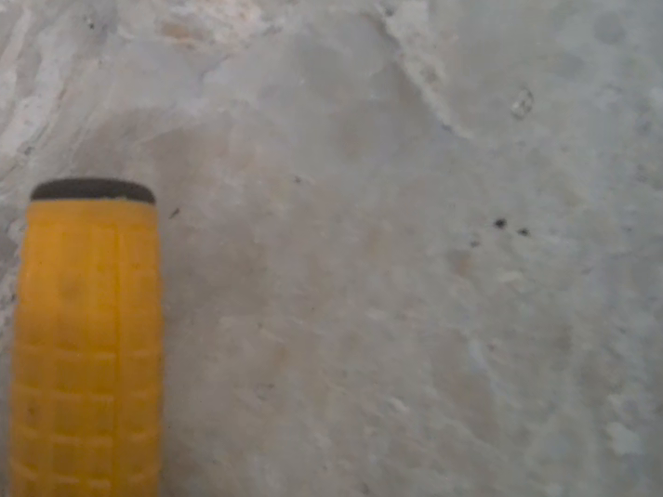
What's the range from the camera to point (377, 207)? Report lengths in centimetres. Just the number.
11.4
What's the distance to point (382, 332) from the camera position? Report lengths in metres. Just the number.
0.113
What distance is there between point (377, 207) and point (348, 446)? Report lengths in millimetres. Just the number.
36
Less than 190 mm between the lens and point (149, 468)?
yes
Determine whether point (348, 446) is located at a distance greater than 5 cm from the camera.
yes
